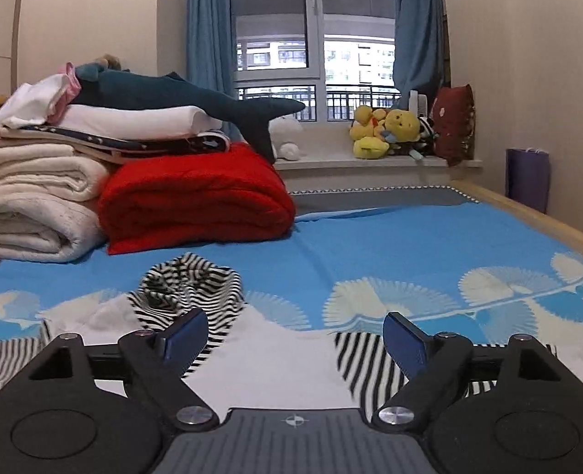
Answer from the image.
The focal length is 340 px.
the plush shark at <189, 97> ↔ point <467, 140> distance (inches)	47.6
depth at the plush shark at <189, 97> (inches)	39.6
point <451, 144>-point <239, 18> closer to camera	point <451, 144>
